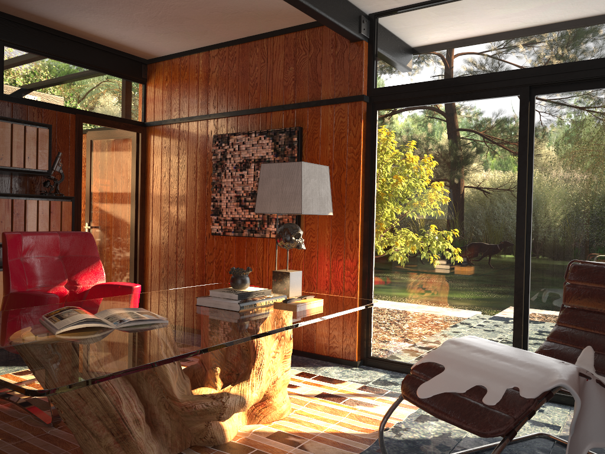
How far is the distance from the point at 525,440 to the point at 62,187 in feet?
12.7

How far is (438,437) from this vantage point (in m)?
2.60

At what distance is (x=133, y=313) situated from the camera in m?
2.18

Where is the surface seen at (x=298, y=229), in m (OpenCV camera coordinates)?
(-0.02, 0.01, 2.89)

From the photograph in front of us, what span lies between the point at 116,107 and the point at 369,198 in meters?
2.60

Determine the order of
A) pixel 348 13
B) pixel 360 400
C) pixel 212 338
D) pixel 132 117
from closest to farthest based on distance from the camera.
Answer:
pixel 212 338 → pixel 360 400 → pixel 348 13 → pixel 132 117

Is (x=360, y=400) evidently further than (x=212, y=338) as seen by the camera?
Yes

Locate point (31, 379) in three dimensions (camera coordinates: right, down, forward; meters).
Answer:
(-0.70, 0.39, 1.36)

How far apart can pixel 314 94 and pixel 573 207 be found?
1.98 metres

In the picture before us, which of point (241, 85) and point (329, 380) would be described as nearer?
point (329, 380)

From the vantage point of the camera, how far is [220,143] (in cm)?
449

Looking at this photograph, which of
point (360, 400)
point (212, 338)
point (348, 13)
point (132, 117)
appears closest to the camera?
point (212, 338)

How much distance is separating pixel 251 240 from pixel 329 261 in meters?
0.78

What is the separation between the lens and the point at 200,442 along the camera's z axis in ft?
7.89

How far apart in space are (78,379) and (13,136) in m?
3.01

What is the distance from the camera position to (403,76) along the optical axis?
3701mm

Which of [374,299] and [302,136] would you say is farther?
[302,136]

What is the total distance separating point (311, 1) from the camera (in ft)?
10.5

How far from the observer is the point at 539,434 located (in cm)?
263

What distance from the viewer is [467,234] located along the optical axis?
3.45 m

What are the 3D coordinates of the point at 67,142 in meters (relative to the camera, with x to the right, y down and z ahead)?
(-1.99, -0.72, 4.44)

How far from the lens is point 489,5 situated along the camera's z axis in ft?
11.1

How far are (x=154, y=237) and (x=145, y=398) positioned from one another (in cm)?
301
